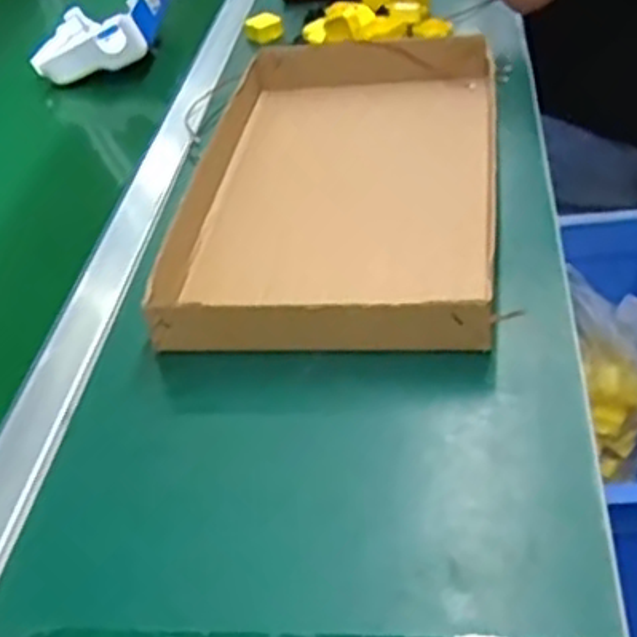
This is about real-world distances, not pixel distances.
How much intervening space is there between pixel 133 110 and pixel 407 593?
811mm

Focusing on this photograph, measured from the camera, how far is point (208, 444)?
0.580 m

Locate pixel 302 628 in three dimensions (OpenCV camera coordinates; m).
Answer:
(-0.008, 0.163, 0.463)

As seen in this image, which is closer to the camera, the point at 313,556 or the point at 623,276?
the point at 313,556

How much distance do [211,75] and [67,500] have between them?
637 mm

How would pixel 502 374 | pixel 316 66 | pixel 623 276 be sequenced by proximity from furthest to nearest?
pixel 623 276
pixel 316 66
pixel 502 374

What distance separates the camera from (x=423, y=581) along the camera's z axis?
47.8 centimetres

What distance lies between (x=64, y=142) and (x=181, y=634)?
795mm

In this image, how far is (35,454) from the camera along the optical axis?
599 millimetres

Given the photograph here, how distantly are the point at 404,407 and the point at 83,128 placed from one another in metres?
0.705

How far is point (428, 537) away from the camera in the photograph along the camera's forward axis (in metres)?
0.500

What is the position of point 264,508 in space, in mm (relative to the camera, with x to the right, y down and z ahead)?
(-33, 115, 535)

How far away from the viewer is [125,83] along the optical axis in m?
1.102

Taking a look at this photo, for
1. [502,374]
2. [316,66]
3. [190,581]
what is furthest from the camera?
[316,66]

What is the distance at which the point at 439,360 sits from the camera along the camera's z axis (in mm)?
612

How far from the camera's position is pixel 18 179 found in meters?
1.111

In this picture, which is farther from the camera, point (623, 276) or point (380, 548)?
point (623, 276)

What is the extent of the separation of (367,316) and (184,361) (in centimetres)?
13.9

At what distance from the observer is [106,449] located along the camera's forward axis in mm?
594

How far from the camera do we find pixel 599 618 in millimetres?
449

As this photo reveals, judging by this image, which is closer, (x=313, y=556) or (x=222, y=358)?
(x=313, y=556)

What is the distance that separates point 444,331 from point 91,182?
67.5 centimetres

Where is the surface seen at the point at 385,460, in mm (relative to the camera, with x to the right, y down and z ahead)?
(41, 88, 548)
